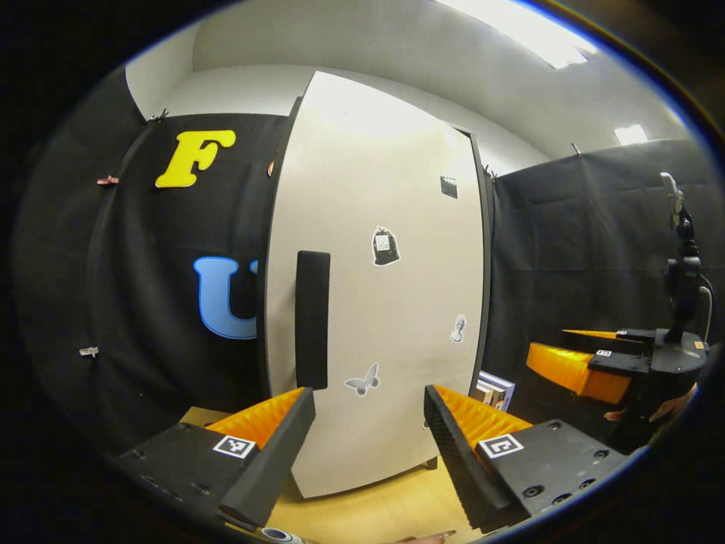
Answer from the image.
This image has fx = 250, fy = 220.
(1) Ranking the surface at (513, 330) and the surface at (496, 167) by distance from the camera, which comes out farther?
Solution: the surface at (496, 167)
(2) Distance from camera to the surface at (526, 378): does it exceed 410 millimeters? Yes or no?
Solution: yes
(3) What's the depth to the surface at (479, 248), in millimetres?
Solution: 391 millimeters
